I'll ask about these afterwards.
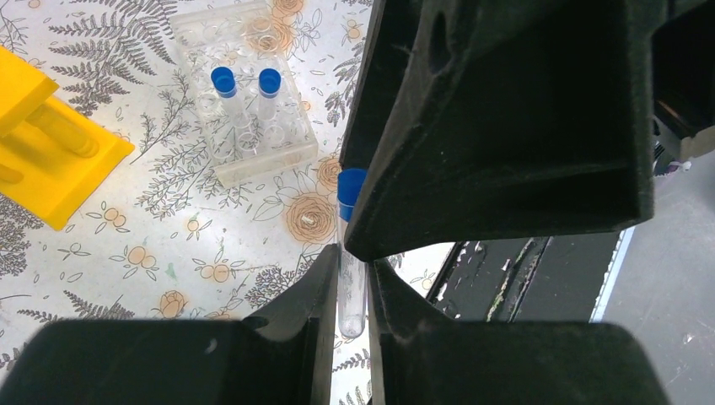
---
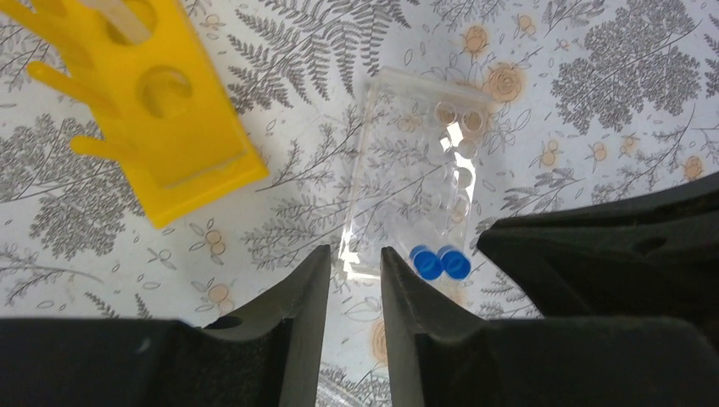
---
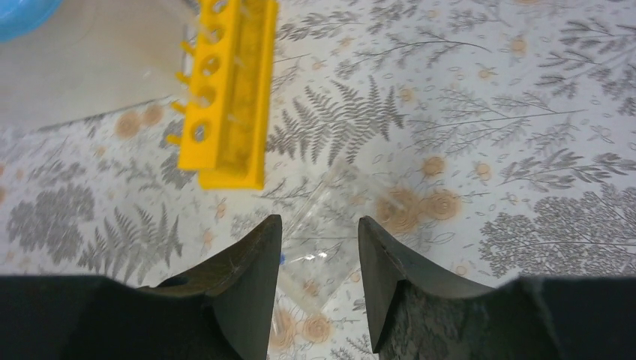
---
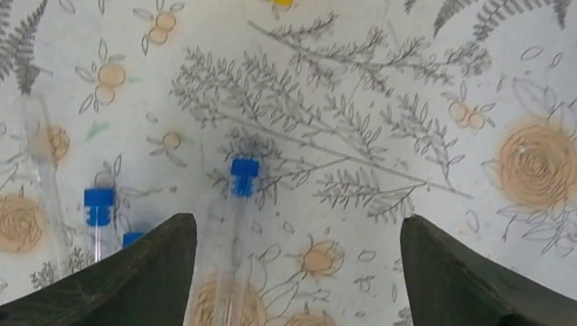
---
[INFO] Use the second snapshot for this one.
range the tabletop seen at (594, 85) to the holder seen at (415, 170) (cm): 16.8
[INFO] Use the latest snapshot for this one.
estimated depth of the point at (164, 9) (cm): 25.0
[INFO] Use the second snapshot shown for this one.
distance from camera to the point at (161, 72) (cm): 14.9
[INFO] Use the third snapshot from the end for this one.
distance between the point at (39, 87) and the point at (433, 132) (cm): 25.3
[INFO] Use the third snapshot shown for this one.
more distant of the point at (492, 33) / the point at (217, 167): point at (492, 33)
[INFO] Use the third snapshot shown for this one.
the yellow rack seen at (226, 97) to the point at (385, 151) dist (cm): 16.4
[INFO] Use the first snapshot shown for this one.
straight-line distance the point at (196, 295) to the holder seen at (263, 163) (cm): 10.9
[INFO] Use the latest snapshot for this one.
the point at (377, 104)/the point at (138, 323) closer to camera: point at (138, 323)
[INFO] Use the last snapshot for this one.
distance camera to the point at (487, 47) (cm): 25.4
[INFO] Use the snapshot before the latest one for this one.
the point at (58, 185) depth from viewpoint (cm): 44.3
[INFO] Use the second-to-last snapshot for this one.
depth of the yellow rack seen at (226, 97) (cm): 29.1
